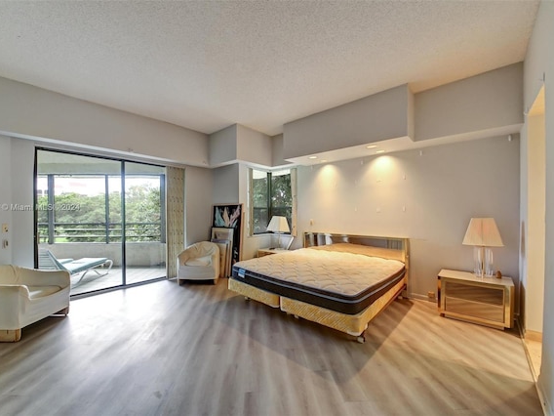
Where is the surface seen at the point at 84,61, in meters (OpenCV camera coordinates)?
(-2.15, -1.63, 2.46)

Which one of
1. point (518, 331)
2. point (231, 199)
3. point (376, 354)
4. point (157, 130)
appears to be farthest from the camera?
point (231, 199)

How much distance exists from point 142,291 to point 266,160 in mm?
3575

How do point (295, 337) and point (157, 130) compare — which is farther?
point (157, 130)

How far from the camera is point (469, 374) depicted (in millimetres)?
2052

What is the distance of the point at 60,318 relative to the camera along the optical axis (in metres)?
2.93

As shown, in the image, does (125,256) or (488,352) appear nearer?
(488,352)

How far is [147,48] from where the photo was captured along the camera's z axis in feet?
7.53

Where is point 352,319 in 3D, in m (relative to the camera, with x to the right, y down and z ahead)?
(0.76, 1.14, 2.38)

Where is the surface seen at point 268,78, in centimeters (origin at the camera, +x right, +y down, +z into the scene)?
(-12, -164, 292)

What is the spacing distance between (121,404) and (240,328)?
1338 mm

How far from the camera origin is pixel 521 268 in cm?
291

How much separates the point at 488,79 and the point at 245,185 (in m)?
4.15

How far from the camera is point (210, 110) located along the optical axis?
3865mm

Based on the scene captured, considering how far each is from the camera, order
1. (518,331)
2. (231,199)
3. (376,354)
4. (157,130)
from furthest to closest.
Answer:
(231,199) > (157,130) > (518,331) > (376,354)

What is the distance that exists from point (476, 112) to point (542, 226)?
4.91 feet

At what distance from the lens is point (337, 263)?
3.68 meters

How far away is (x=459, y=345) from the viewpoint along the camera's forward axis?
2.50 metres

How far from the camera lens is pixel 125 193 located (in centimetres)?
439

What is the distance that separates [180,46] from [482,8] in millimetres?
2691

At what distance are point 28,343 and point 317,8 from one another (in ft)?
14.3

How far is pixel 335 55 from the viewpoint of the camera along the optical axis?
250 cm

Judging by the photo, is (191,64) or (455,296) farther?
(455,296)
